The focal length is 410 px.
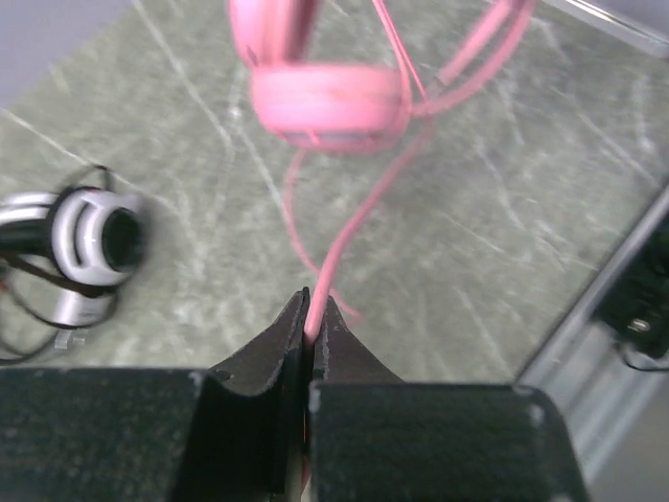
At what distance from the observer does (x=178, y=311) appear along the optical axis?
43.8cm

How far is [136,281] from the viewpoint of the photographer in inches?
17.87

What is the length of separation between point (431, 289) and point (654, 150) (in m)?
0.29

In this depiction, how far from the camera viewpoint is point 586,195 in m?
0.43

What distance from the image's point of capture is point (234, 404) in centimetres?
4.3

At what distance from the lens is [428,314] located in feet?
1.34

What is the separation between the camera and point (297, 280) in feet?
1.43

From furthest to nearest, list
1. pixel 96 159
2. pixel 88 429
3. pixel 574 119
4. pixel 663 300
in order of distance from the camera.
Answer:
pixel 96 159 → pixel 574 119 → pixel 663 300 → pixel 88 429

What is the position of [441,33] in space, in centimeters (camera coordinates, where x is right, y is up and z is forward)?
(13.8, 27.9, 51.6)

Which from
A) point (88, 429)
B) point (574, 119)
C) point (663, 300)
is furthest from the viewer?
point (574, 119)

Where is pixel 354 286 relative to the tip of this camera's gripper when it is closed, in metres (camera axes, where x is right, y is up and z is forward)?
(0.028, -0.016, 0.277)

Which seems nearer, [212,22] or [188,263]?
[188,263]

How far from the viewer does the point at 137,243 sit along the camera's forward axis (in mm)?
434

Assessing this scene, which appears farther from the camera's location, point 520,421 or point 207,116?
point 207,116

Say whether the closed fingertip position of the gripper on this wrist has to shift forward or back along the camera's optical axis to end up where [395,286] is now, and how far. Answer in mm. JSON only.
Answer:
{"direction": "forward", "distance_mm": 272}

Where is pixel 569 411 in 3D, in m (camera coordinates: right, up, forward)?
(0.214, -0.143, 0.367)

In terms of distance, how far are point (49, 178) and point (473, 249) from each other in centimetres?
51.9

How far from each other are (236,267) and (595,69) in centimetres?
47.5

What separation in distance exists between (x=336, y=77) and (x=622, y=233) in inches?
13.48

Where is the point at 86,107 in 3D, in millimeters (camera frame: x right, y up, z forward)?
(-331, 196, 542)

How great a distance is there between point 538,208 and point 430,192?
4.51 inches

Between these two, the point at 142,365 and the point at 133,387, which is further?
the point at 142,365

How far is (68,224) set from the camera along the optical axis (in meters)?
0.37

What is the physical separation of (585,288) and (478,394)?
43.5 centimetres

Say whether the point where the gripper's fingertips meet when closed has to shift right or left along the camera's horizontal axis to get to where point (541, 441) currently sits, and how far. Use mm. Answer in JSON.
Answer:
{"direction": "right", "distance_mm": 23}

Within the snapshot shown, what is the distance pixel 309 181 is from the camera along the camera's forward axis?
1.543ft

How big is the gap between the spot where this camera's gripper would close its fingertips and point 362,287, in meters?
0.28
